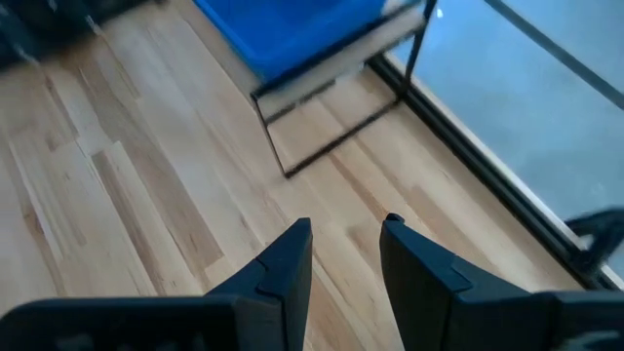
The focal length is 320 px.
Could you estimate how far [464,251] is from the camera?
1.273 feet

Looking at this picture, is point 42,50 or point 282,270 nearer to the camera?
point 282,270

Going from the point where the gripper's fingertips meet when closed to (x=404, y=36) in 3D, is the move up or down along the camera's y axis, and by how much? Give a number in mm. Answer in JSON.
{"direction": "up", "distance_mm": 159}

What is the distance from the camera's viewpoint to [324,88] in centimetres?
30.5

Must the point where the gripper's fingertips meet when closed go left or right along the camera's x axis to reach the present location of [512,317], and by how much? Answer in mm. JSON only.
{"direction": "right", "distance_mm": 17}

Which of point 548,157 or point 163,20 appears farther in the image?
point 548,157

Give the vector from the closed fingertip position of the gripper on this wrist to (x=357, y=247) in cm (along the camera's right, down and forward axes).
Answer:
(3.5, 6.8, 28.2)

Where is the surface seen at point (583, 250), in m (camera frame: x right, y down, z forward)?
(0.306, 0.085, 0.365)

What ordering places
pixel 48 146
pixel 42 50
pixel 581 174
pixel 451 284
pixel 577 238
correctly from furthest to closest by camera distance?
pixel 581 174 → pixel 42 50 → pixel 48 146 → pixel 577 238 → pixel 451 284

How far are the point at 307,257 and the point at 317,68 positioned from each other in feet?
0.746

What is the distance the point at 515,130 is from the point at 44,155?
1564 mm

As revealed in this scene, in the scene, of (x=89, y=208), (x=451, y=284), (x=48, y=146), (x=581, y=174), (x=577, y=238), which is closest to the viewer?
(x=451, y=284)

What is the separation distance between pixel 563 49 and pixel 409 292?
197.4 cm

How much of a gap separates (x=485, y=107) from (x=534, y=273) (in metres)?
1.225

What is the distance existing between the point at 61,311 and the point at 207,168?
418 mm

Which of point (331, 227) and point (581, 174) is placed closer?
point (331, 227)

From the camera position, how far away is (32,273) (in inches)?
15.18

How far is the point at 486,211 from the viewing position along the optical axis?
40.4cm

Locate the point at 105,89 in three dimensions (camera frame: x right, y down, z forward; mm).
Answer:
(-331, -135, 482)

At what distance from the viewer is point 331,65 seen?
0.288 metres

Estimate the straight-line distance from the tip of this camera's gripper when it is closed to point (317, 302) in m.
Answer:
0.291

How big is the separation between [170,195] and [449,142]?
38.1cm

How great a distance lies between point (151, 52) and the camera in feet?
1.663

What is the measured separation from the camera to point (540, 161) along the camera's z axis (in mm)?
1322

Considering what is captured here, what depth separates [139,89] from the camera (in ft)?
1.579

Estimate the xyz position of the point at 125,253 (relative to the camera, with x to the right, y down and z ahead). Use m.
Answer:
(-0.244, 0.095, 0.392)

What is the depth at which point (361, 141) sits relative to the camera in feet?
1.447
